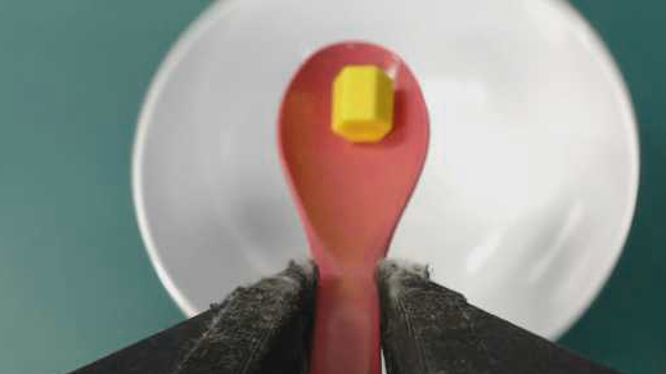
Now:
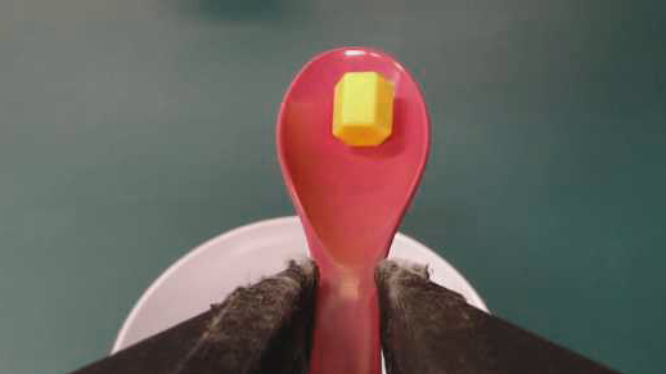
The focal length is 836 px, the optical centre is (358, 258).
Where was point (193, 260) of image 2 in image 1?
[229, 15]
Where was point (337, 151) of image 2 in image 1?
moved
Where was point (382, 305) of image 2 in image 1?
on the gripper
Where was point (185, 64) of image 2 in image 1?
out of view
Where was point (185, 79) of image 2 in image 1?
out of view
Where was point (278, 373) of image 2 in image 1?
on the gripper
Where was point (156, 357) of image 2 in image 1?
on the gripper
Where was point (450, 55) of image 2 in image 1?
out of view
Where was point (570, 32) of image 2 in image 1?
out of view
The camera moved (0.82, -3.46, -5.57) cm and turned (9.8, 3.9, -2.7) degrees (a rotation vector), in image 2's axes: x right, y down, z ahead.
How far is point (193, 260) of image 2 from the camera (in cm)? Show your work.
Same point in image 1: (229, 15)
Lens distortion: small
With the camera's turn undone = (229, 15) rotated by (-9.8, -3.9, 2.7) degrees = (184, 155)
Parallax in y = 155 − 260 = -105 px
Pixels from centre = 155 − 258 = -103 px
Depth = (focal length × move down − pixels from centre × move ahead) ÷ parallax = (836 × (-3.46) − (-103) × (-5.57)) ÷ (-105) = (-2892.56 − 573.71) ÷ (-105) = -3466.27 ÷ (-105) = 33.0 cm
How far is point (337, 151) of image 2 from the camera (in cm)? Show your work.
Same point in image 1: it moved, so can't triangulate
Estimated depth ≈ 18.0 cm
